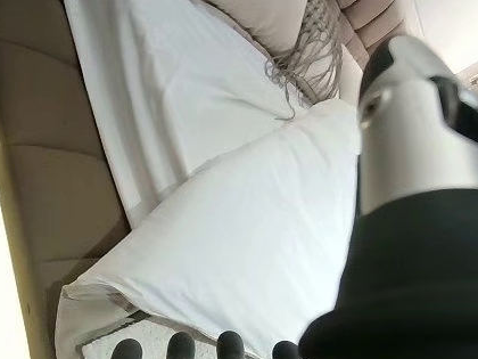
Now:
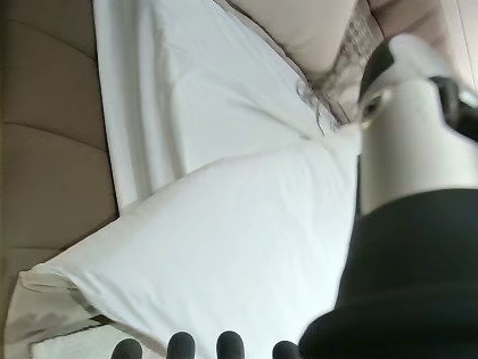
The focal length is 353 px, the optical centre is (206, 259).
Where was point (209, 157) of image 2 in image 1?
[205, 155]
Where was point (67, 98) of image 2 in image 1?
[60, 111]
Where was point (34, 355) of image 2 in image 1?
[85, 355]
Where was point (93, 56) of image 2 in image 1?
[76, 64]
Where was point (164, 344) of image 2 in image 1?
[200, 331]
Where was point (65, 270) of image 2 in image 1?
[105, 279]
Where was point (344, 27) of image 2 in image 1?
[304, 5]
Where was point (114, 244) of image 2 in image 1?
[144, 250]
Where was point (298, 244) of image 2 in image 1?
[297, 227]
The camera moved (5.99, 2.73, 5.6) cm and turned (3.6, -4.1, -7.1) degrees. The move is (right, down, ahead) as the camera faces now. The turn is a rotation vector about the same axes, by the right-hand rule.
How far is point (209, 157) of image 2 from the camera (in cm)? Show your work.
Same point in image 1: (205, 155)
Lens distortion: small
Corrected for the turn = (205, 155) rotated by (-3.6, 4.1, 7.1) degrees = (241, 181)
Shift in x = 241 - 209 = 32 px
Pixels from centre = 241 - 206 = 35 px
Depth = (focal length * move right - pixels from centre * move ahead) / shift = (353 * 5.99 - 35 * 5.6) / 32 = (2114.47 - 196) / 32 = 1918.47 / 32 = 60.0 cm
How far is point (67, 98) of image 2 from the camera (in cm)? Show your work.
Same point in image 1: (60, 111)
Lens distortion: small
Corrected for the turn = (60, 111) rotated by (-3.6, 4.1, 7.1) degrees = (109, 125)
Shift in x = 109 - 67 = 42 px
Pixels from centre = 109 - 206 = -97 px
Depth = (focal length * move right - pixels from centre * move ahead) / shift = (353 * 5.99 - (-97) * 5.6) / 42 = (2114.47 - (-543.2)) / 42 = 2657.67 / 42 = 63.3 cm
